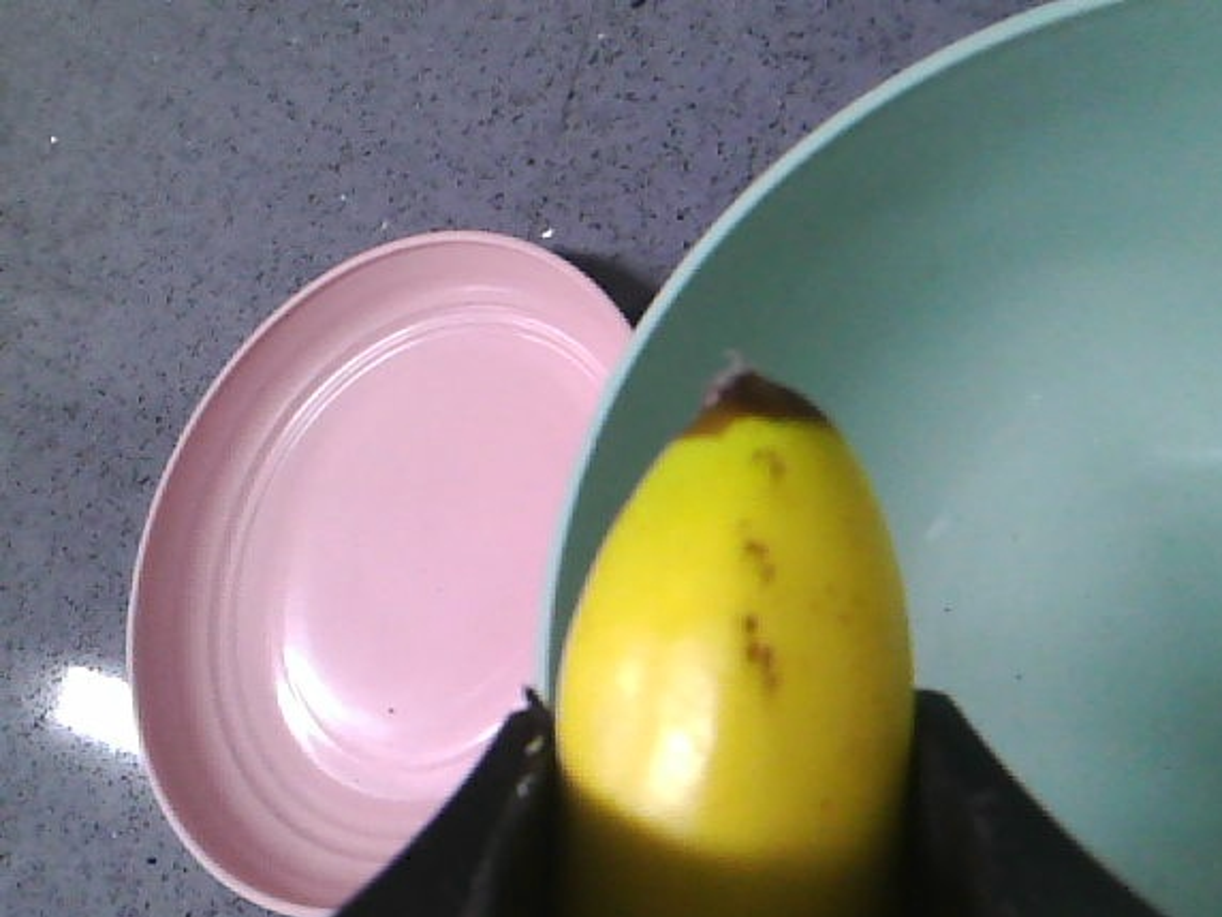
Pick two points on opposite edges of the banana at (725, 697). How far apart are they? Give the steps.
Real span: about 3.3 cm
Opposite edges: (556, 697), (911, 697)
Span in pixels = 911 - 556 = 355 px
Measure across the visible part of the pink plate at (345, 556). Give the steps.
Real span: about 19.8 cm
Opposite edges: (257, 901), (442, 233)
Span in pixels = sqrt((442 - 257)^2 + (901 - 233)^2) = 693 px
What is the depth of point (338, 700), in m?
0.322
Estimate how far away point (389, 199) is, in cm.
38.9
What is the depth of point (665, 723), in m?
0.087
